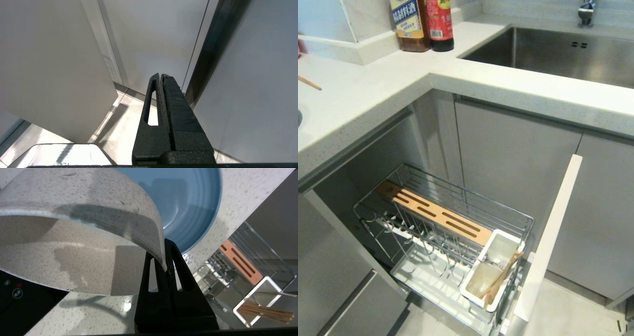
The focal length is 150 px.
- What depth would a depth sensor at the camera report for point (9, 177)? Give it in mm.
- 210 mm.
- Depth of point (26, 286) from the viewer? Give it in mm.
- The depth is 203 mm.
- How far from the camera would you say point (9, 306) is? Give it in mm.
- Somewhere near 194 mm.
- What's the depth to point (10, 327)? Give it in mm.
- I'd estimate 195 mm.
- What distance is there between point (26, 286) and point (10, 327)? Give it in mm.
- Somewhere around 55 mm.
